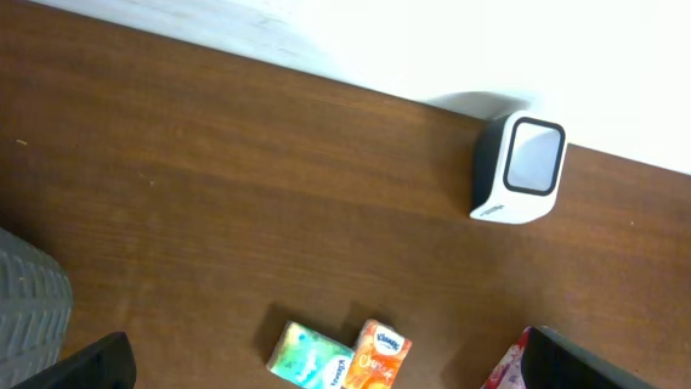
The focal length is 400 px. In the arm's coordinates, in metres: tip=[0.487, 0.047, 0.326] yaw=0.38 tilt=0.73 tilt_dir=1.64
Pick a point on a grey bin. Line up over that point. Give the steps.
Grey bin: at (7, 300)
Going straight down, the gripper lands at: (243, 315)
Error right in the picture ≈ -0.142 m
Error up in the picture ≈ 0.011 m
Picture right, in the arm's axes = (cos(yaw), sin(yaw)) = (cos(0.38), sin(0.38)) = (0.929, 0.371)
Picture up, in the arm's axes = (-sin(yaw), cos(yaw)) = (-0.371, 0.929)
Move = error right × picture right + error up × picture up = -0.142 × (0.929, 0.371) + 0.011 × (-0.371, 0.929) = (-0.136, -0.042) m
Target = tip + move = (0.487, 0.047) + (-0.136, -0.042) = (0.351, 0.005) m
Distance to move = √((-0.136)² + (-0.042)²) = 0.142 m
Lined up before the move (within 0.02 m)? 0.142 ≥ 0.02, so no
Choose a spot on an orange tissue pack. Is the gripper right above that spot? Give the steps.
Orange tissue pack: at (383, 345)
Going straight down, the gripper lands at: (243, 315)
Error right in the picture ≈ 0.144 m
Error up in the picture ≈ -0.031 m
Picture right, in the arm's axes = (cos(yaw), sin(yaw)) = (cos(0.38), sin(0.38)) = (0.929, 0.371)
Picture up, in the arm's axes = (-sin(yaw), cos(yaw)) = (-0.371, 0.929)
Move = error right × picture right + error up × picture up = 0.144 × (0.929, 0.371) + (-0.031) × (-0.371, 0.929) = (0.145, 0.025) m
Target = tip + move = (0.487, 0.047) + (0.145, 0.025) = (0.632, 0.072) m
Distance to move = √(0.145² + 0.025²) = 0.147 m
Lined up (within 0.02 m)? 0.147 ≥ 0.02, so no
